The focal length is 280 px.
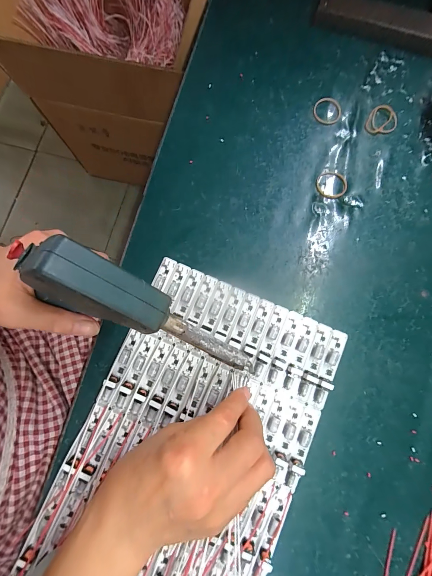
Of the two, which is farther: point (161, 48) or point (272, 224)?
point (161, 48)

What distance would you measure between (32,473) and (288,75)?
0.528 m

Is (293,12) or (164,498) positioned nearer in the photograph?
(164,498)

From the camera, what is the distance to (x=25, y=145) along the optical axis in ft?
3.713

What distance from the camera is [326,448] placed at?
0.819ft

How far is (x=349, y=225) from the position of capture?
0.933 ft

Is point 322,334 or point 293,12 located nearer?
point 322,334

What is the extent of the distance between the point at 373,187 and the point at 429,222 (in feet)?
0.217

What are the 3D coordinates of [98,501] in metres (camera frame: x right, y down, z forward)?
(-0.081, 0.147, 0.192)

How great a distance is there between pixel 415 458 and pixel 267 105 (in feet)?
1.248

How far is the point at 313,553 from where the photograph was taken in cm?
23.7

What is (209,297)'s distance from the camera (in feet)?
0.889

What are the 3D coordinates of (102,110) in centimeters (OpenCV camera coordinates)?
(-29.9, -46.6, 73.0)

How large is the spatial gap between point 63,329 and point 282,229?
0.717 feet

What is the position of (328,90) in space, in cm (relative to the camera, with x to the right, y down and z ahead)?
(12.6, -22.0, 31.1)

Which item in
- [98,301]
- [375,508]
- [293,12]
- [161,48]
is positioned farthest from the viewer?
[161,48]

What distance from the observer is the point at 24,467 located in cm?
29.1

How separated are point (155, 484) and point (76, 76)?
0.819 meters

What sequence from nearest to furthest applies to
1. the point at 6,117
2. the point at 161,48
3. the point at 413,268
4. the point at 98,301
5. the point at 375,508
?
the point at 98,301
the point at 375,508
the point at 413,268
the point at 161,48
the point at 6,117

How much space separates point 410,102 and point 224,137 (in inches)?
8.31

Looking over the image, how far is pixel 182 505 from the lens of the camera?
0.165 m

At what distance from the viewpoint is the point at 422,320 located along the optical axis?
267 mm

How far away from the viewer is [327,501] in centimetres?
24.4
